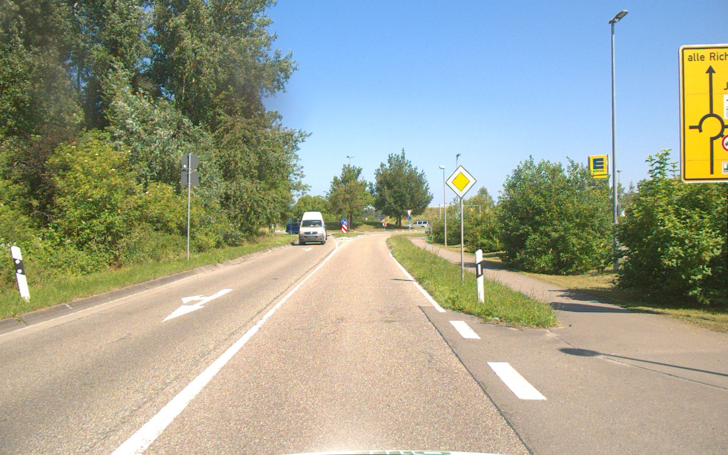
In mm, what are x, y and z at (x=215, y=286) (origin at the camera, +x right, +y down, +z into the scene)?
(-3733, 1437, 14774)

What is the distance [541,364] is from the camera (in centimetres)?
669

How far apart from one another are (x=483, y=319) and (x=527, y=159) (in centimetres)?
1500

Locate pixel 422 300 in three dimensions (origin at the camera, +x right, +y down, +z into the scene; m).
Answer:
(1.05, 1.44, 12.09)

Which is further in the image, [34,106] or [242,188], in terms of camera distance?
[242,188]

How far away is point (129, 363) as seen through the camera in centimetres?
664

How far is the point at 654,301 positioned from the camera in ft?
42.6

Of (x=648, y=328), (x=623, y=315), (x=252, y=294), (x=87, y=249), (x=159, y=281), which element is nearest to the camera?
(x=648, y=328)

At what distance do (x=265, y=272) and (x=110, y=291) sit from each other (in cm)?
683

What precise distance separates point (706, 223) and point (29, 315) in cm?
1239

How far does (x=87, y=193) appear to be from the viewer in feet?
64.6

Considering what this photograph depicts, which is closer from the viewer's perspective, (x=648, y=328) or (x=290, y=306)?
(x=648, y=328)

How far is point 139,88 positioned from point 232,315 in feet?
105

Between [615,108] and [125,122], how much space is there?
22075 millimetres

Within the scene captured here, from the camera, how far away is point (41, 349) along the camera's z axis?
7.48 metres

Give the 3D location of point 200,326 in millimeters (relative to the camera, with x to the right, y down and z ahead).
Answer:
(-2511, 1456, 9085)

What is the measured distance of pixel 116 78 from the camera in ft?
105

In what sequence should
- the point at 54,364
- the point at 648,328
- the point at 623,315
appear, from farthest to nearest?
the point at 623,315, the point at 648,328, the point at 54,364

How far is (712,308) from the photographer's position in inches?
484

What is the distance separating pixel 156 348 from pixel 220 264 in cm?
1421

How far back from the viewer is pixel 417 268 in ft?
62.7

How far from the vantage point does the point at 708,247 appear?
1195 centimetres

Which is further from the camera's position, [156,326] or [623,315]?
[623,315]
